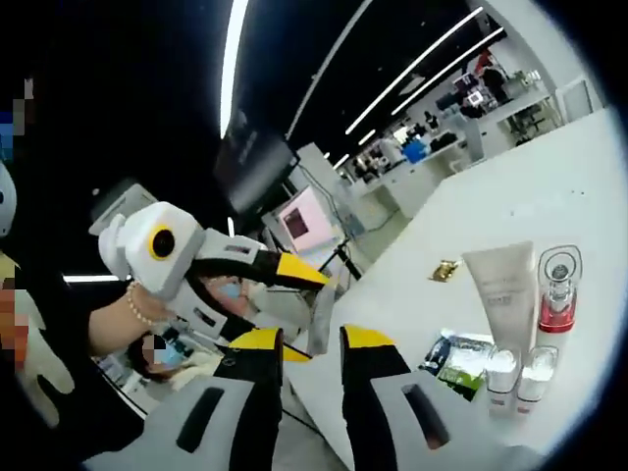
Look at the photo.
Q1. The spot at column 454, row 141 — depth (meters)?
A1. 1.75 m.

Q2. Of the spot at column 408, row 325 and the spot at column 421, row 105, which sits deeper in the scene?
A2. The spot at column 421, row 105.

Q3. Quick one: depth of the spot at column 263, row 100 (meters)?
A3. 2.56 m.

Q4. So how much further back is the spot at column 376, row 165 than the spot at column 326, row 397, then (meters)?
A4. 4.23 m.

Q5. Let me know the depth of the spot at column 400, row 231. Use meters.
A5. 2.90 m.

